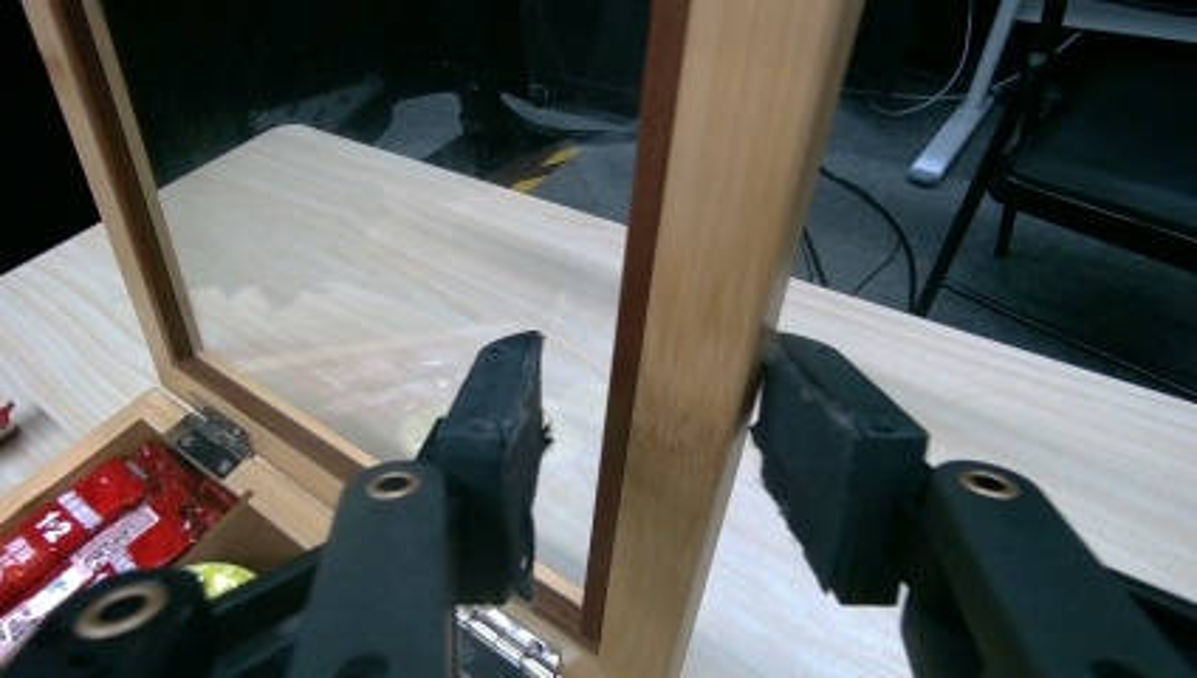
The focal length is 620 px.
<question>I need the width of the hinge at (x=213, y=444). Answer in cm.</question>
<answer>1.8 centimetres</answer>
